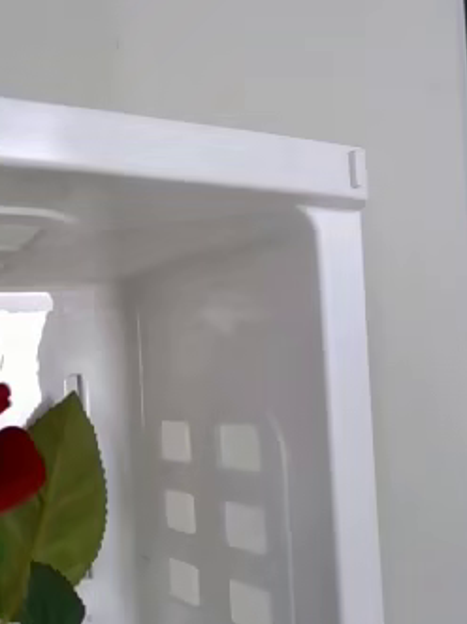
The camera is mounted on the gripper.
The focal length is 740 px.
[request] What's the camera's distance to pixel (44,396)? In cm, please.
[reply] ~25.9 cm.
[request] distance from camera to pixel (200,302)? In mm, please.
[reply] ~244 mm.
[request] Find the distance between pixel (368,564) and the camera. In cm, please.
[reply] ~19.9 cm.
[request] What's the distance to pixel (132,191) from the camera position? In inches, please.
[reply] ~6.8 in.
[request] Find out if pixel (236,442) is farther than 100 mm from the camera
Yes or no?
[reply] Yes.
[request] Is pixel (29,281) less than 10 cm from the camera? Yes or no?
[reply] No.
